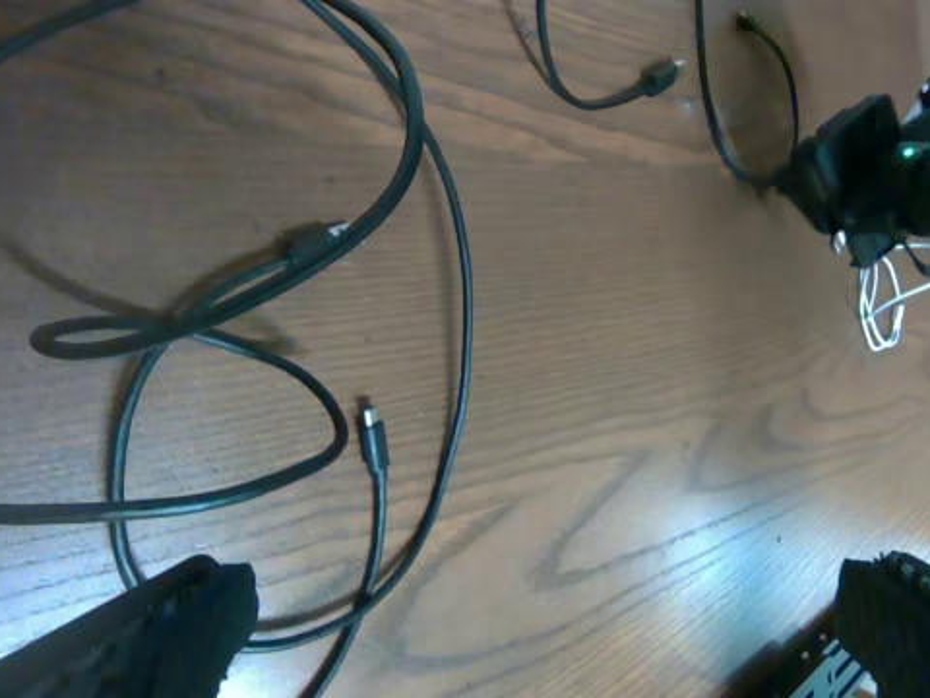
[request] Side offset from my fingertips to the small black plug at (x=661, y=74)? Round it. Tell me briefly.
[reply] For the small black plug at (x=661, y=74): 8 cm to the right.
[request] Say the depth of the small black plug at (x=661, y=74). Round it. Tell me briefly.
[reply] It's roughly 41 cm from the lens.
